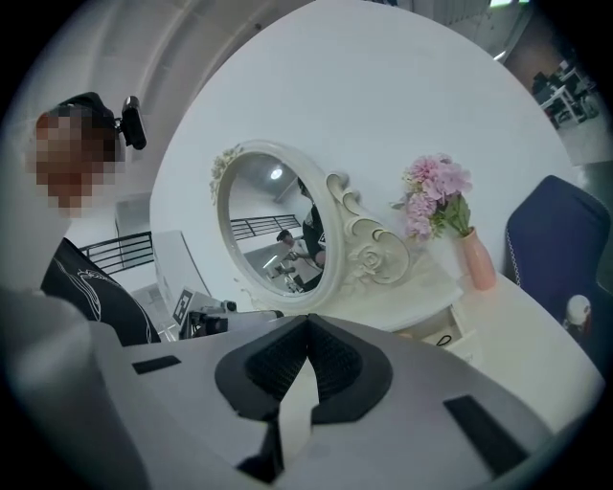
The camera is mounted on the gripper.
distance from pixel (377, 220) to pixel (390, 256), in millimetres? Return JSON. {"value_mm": 91}
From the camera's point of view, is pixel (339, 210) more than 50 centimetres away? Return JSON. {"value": false}
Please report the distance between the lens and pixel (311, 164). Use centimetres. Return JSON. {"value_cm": 37.8}
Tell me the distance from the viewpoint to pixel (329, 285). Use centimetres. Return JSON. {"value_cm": 39.8}
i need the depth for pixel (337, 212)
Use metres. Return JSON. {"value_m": 0.349}
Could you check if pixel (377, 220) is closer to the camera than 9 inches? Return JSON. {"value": false}
